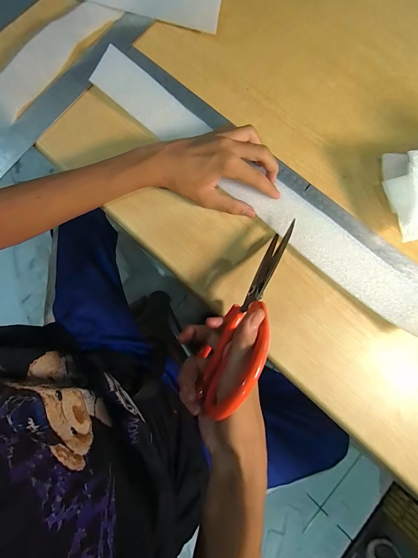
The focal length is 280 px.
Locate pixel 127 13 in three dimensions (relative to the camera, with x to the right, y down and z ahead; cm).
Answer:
(-10.9, -36.0, 31.9)

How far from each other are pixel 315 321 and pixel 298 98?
28.4cm

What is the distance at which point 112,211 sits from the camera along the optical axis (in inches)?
12.45

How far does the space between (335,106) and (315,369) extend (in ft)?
1.066

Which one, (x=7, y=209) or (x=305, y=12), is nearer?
(x=7, y=209)

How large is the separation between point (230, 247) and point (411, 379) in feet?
0.798

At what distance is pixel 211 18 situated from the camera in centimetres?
31.9

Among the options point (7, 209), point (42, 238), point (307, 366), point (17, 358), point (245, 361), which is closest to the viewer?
point (245, 361)

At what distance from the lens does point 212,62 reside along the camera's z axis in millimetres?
339

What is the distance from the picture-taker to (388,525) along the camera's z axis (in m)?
1.145

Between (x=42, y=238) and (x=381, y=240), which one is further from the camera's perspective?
(x=42, y=238)

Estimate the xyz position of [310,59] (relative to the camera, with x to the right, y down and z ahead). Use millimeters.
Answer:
(136, -299, 360)

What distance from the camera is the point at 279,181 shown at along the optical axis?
34.1cm

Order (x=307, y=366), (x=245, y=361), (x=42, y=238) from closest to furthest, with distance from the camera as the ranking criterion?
1. (x=245, y=361)
2. (x=307, y=366)
3. (x=42, y=238)

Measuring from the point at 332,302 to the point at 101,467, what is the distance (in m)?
0.286

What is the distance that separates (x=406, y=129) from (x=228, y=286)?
313mm

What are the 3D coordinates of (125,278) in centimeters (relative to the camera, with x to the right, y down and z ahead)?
(-31.7, -1.5, 102.1)

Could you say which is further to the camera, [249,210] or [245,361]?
[249,210]

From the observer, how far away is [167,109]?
0.320m

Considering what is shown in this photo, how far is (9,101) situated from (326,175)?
40.3cm

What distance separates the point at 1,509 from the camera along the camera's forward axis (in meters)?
0.158

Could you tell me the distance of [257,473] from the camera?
23.8cm

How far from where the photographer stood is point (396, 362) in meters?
0.360
